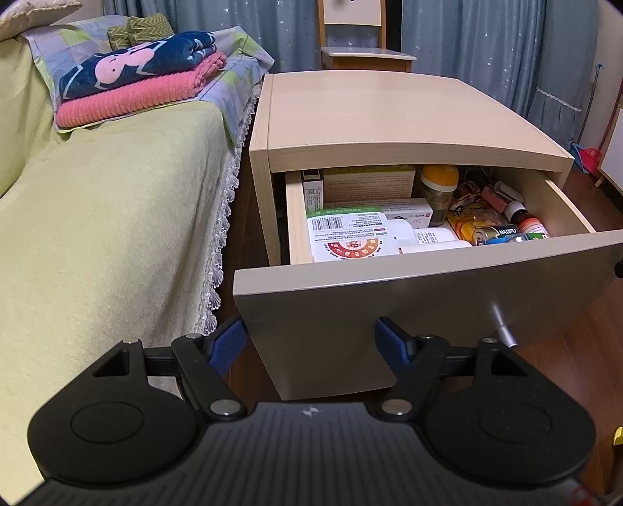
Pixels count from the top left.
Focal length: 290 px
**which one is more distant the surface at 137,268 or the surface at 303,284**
the surface at 137,268

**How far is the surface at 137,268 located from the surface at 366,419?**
31.3 centimetres

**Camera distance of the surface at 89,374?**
6.6 centimetres

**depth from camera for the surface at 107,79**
52.6 centimetres

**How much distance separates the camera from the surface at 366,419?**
5.7 centimetres

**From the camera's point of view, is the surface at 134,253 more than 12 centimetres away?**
yep

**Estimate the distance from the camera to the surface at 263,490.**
3.9 centimetres

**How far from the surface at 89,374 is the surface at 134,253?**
26.5 centimetres

